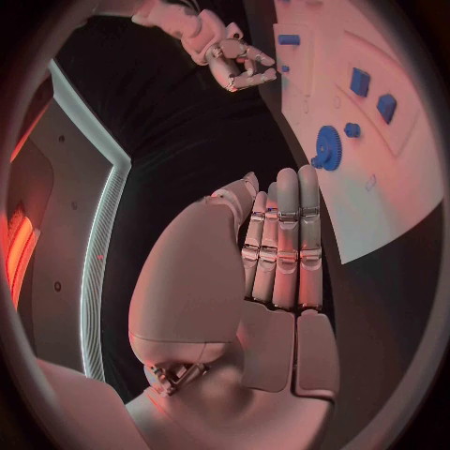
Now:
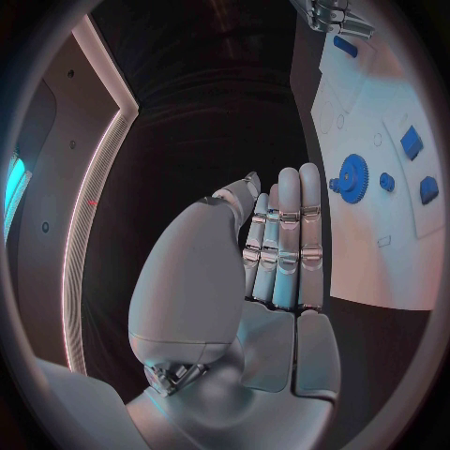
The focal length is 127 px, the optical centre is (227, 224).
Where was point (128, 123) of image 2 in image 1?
[124, 176]
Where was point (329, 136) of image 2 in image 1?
[301, 123]
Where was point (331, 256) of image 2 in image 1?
[332, 229]
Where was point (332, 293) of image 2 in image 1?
[343, 261]
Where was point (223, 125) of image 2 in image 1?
[211, 153]
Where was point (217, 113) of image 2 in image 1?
[203, 145]
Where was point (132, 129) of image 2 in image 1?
[128, 181]
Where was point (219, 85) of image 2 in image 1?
[200, 119]
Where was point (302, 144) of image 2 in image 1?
[286, 145]
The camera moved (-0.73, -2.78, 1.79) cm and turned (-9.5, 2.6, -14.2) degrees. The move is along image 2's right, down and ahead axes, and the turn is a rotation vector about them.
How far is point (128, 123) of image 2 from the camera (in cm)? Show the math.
Match in image 1: (124, 176)
Lens distortion: too large to triangulate
Depth ≈ 106.5 cm
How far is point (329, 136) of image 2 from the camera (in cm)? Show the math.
Match in image 1: (301, 123)
Lens distortion: too large to triangulate
Depth ≈ 18.7 cm
